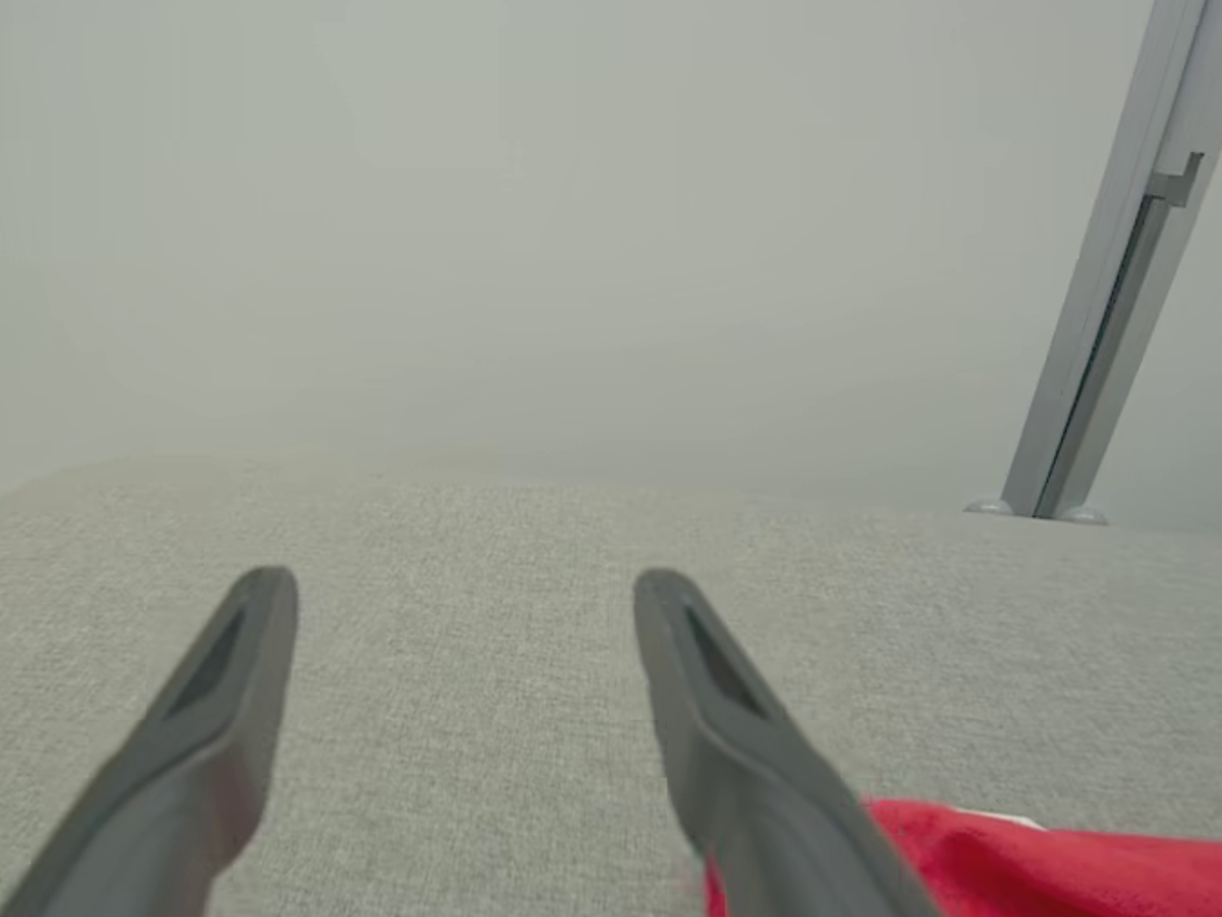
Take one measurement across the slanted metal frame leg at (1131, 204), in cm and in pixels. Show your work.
Real size ≈ 6.8 cm
Opposite edges: (1100, 194), (1191, 223)
Apparent size = sqrt((1191 - 1100)^2 + (223 - 194)^2) = 96 px
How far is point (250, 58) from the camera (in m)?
0.686
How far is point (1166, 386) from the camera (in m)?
0.657
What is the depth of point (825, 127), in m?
0.620
